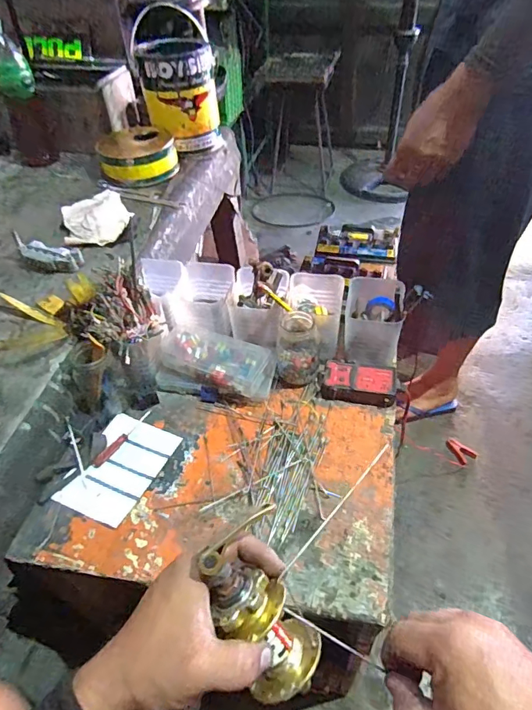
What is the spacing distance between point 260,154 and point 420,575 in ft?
6.077

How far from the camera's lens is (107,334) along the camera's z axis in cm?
62.0

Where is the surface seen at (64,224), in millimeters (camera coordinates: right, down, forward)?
(-382, -249, 904)

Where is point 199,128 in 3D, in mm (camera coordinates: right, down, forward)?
(-151, -520, 1069)

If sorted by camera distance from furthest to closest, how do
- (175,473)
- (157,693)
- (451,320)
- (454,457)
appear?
(454,457), (451,320), (175,473), (157,693)

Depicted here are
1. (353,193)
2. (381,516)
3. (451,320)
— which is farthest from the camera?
(353,193)

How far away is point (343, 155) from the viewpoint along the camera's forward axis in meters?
2.185

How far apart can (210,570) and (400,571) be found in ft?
2.353

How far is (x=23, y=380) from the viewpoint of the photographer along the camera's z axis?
0.631 metres

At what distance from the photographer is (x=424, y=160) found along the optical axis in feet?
2.037

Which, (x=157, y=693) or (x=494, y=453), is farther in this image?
(x=494, y=453)

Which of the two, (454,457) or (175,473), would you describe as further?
(454,457)

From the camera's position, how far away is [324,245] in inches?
56.79

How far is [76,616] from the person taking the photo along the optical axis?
622 millimetres

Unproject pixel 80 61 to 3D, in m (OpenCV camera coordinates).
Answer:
(-0.462, -0.734, 1.189)

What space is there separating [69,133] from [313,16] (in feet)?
5.054

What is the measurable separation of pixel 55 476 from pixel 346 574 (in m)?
0.386

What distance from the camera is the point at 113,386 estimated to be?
2.124 ft

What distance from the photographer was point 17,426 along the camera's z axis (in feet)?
1.921

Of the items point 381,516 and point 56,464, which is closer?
point 381,516

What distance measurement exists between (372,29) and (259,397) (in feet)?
6.847

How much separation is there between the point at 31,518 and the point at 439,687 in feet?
1.612

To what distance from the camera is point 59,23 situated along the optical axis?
1145mm
